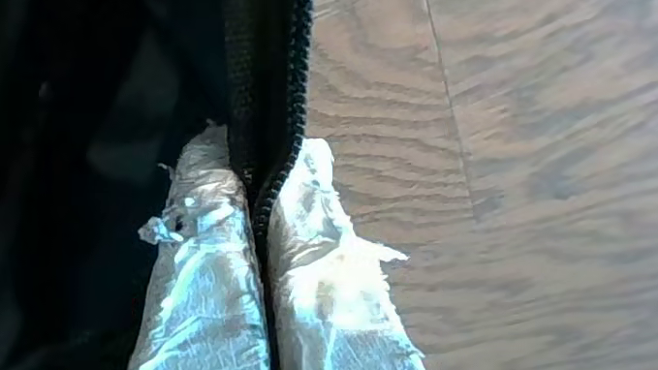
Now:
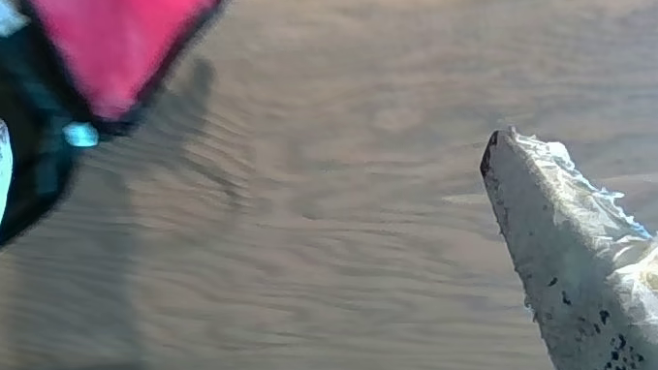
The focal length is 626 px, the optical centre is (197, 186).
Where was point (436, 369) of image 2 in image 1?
out of view
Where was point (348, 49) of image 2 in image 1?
out of view
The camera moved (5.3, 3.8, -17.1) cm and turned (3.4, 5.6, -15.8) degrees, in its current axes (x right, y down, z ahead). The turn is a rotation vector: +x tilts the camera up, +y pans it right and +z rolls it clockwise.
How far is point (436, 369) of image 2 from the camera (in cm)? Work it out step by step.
Match in image 1: out of view, so can't triangulate
Depth ≈ 57.4 cm
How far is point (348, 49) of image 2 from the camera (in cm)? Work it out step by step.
Match in image 1: out of view, so can't triangulate
Depth ≈ 43.3 cm
